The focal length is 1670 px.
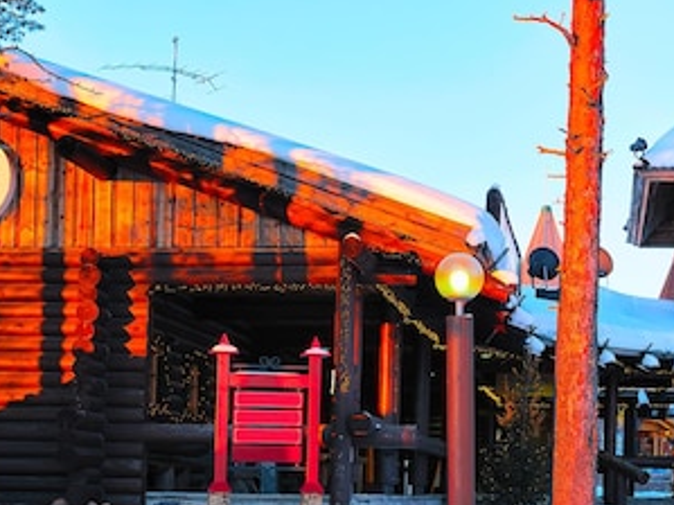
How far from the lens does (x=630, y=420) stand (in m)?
29.0

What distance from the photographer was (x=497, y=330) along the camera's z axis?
22181 mm

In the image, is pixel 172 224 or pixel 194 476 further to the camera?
pixel 194 476

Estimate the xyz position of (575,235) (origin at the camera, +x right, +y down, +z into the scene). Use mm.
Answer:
(1561, -110, 10872)

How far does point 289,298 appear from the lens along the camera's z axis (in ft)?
72.0

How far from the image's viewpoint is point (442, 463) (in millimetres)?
27007

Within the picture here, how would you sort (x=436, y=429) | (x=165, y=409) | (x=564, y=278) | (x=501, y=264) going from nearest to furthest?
(x=564, y=278)
(x=501, y=264)
(x=165, y=409)
(x=436, y=429)

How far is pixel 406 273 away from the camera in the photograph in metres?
18.1

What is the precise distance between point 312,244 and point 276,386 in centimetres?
154

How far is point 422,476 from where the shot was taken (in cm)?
2204

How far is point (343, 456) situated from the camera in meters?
17.0

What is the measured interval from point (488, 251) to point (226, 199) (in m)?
3.19

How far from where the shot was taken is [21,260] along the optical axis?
18591mm

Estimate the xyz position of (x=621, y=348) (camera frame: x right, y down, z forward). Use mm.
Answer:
(4251, 1435, 24926)

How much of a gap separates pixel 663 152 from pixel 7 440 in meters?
11.9

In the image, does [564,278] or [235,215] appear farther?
[235,215]

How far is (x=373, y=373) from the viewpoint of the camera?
81.8ft

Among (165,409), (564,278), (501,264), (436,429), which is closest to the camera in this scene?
(564,278)

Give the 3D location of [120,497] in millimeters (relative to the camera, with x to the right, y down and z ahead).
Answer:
(-2348, 2655, 18292)

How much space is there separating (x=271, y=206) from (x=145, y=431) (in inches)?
115

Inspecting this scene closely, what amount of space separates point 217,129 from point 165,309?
4.76 m

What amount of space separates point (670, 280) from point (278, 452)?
30313 millimetres

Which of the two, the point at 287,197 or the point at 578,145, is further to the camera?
the point at 287,197
